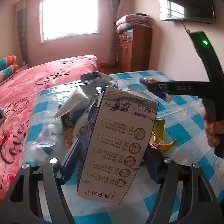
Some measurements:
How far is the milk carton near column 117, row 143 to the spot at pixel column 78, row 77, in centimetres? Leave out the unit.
67.8
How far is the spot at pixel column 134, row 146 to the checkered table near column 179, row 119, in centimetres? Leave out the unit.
22.4
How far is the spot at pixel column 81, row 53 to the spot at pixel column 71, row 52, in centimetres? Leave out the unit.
24.1
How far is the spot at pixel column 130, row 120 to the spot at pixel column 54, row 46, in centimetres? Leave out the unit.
274.9
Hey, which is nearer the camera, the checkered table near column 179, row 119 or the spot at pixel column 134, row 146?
spot at pixel column 134, row 146
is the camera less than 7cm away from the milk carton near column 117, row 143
Nope
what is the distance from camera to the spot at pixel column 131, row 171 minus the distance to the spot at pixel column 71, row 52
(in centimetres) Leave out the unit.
-199.2
